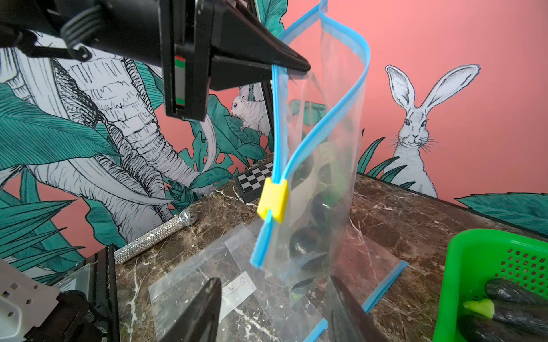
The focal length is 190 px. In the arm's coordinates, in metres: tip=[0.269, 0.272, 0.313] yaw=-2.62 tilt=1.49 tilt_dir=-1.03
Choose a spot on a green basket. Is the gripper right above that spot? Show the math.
Green basket: at (475, 266)
Spot straight below the gripper: below the picture
Error right in the picture ~ 0.278 m
Error up in the picture ~ 0.138 m
Picture right, in the arm's axes = (cos(yaw), sin(yaw)) = (cos(-2.62), sin(-2.62)) = (-0.867, -0.498)
Picture up, in the arm's axes = (-sin(yaw), cos(yaw)) = (0.498, -0.867)
Move = error right * picture right + error up * picture up = 0.278 * (-0.867, -0.498) + 0.138 * (0.498, -0.867) = (-0.172, -0.258) m
Goal = tip + move = (0.269, 0.272) + (-0.172, -0.258) = (0.097, 0.014) m
Distance to move = sqrt((-0.172)**2 + (-0.258)**2) = 0.310 m
Lined up (within 0.02 m)? 0.310 >= 0.02, so no
